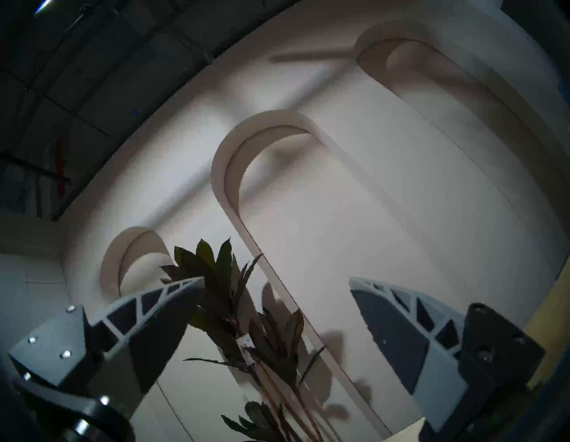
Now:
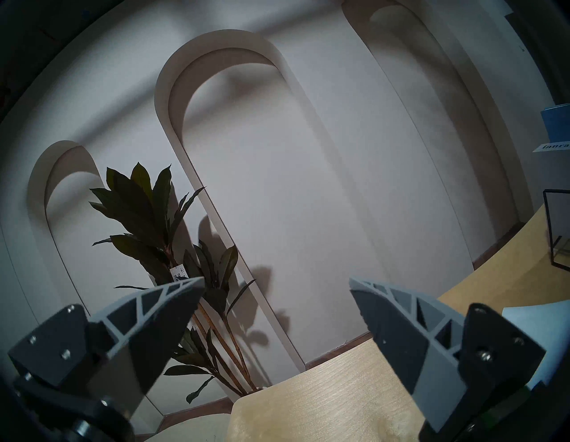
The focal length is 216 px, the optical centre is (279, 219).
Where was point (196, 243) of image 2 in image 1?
[260, 311]
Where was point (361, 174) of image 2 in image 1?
[421, 213]
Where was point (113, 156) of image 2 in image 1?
[180, 235]
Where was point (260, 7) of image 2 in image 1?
[286, 84]
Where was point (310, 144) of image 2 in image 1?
[359, 195]
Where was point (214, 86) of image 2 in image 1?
[261, 162]
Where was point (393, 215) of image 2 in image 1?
[467, 249]
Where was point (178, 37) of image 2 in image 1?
[223, 127]
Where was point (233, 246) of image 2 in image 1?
[298, 310]
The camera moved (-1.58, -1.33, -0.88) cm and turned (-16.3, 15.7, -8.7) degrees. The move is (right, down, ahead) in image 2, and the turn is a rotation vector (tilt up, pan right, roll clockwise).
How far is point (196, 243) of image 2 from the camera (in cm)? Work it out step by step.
Match in image 1: (260, 311)
Lens distortion: small
Corrected for the turn = (260, 311) rotated by (16.3, -15.7, 8.7) degrees = (192, 240)
Shift in x = 192 − 196 = -4 px, too small to triangulate
Depth ≈ 118.7 cm
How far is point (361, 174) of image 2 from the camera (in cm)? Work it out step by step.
Match in image 1: (421, 213)
Lens distortion: too large to triangulate
Depth ≈ 118.6 cm
